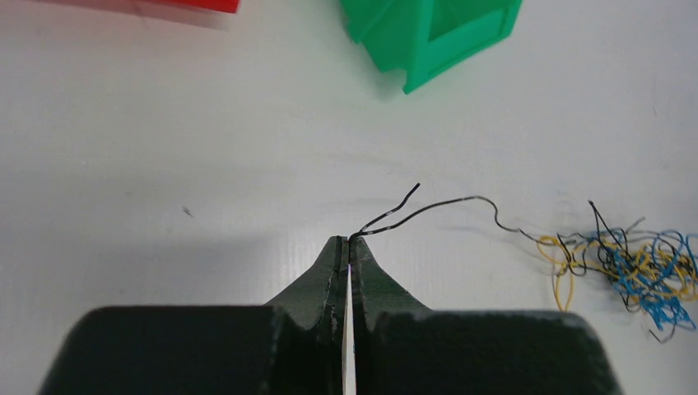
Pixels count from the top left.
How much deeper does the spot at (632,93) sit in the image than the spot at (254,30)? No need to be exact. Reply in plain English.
Estimated 0.18 metres.
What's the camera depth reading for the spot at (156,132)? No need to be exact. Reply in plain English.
Around 0.19 metres.
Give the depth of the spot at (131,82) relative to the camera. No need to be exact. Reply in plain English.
0.19 metres.
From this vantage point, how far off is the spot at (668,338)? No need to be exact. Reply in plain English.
Looks like 0.37 metres.
